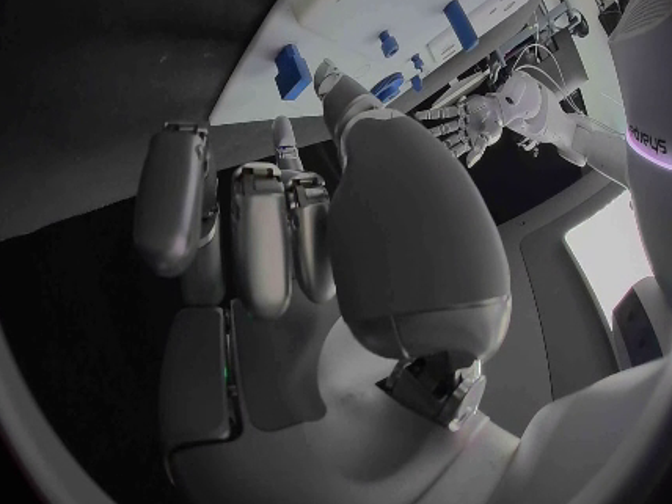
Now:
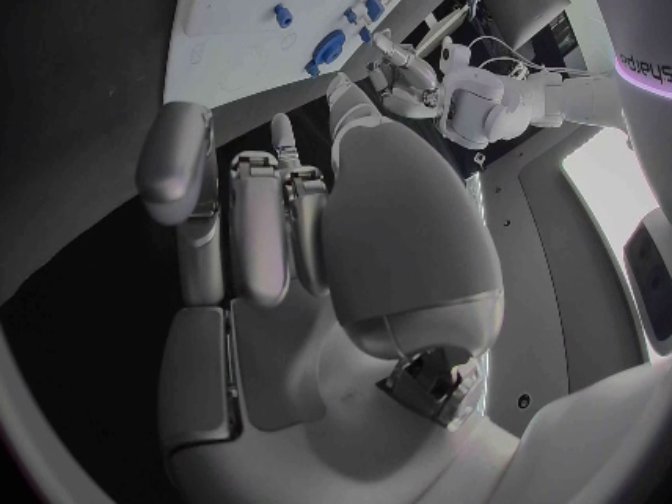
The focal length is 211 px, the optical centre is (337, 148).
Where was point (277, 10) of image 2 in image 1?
[383, 36]
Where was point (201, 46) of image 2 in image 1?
[293, 44]
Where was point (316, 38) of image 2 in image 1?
[380, 76]
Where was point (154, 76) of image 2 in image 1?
[225, 58]
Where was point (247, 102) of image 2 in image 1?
[295, 123]
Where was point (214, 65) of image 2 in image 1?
hidden
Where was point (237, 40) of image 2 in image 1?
[327, 52]
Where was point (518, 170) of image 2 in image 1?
[520, 239]
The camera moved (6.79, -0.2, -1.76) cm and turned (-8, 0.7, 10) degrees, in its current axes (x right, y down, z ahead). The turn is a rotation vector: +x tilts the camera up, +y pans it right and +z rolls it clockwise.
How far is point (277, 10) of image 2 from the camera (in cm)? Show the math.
In image 1: (383, 36)
Lens distortion: too large to triangulate
Estimated depth ≈ 15.6 cm
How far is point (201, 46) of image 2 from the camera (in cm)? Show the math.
In image 1: (293, 44)
Lens distortion: too large to triangulate
Estimated depth ≈ 14.3 cm
